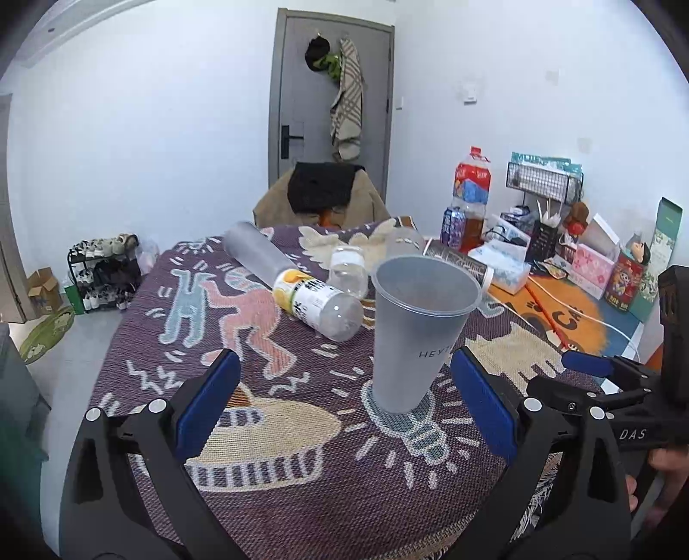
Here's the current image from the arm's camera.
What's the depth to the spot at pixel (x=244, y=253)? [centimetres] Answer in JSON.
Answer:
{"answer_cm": 48.2}
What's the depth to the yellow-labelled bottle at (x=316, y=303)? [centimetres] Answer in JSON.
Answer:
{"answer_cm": 32.7}
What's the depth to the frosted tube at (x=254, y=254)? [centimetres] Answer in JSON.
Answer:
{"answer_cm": 46.8}
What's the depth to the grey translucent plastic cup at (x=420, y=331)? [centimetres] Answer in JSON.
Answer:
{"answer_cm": 17.3}
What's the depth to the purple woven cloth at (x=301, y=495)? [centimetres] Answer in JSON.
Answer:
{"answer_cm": 16.3}
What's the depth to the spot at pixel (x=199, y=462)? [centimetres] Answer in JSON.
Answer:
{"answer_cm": 17.3}
